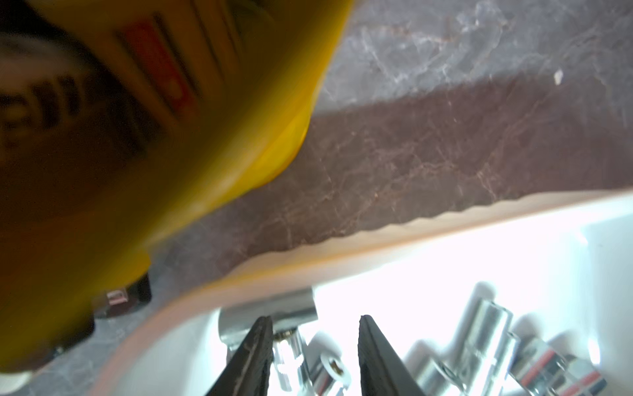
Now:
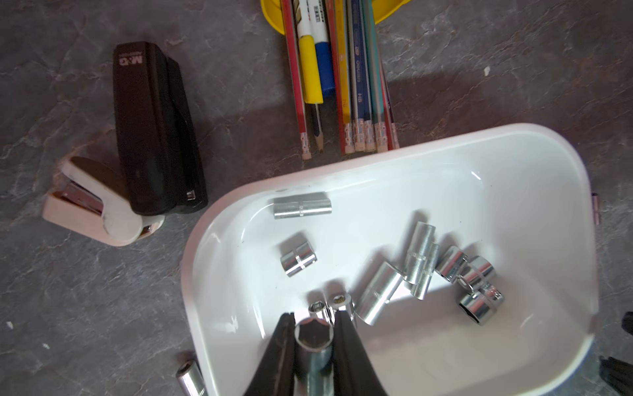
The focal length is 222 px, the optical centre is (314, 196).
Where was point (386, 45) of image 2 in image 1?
[406, 51]
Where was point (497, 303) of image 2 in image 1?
out of view
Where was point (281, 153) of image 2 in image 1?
[256, 220]
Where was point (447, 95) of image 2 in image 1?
[501, 117]
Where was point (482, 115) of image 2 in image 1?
[554, 143]
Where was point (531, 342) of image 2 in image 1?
out of view
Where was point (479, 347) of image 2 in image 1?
out of view
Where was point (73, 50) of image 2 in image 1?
out of view
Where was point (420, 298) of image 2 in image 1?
out of view
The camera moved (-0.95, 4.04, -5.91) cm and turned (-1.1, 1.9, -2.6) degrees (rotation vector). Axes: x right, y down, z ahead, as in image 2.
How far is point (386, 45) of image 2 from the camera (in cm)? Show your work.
Match in image 1: (406, 51)
Lens distortion: small, but non-square pixels can throw off triangulation
Depth ≈ 17.9 cm
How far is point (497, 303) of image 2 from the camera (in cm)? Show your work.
Match in image 1: out of view, so can't triangulate
Depth ≈ 18.8 cm
